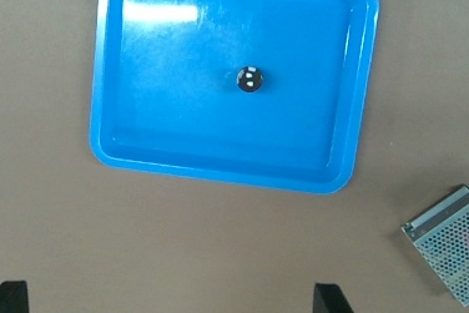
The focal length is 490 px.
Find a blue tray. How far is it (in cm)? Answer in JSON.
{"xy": [181, 23], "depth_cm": 61.0}
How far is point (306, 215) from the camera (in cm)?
63.8
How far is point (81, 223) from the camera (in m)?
0.67
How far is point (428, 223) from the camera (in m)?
0.60
